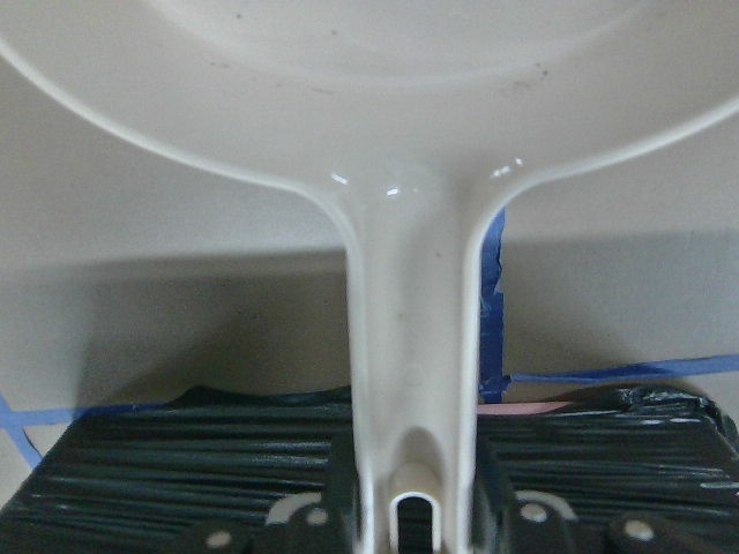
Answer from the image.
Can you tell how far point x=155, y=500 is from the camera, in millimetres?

204

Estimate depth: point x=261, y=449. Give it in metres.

0.220

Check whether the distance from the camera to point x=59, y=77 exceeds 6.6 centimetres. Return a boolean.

True

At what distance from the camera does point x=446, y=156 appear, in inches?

6.4

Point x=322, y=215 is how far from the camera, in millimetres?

203

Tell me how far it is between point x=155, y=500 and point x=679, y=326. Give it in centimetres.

22.3

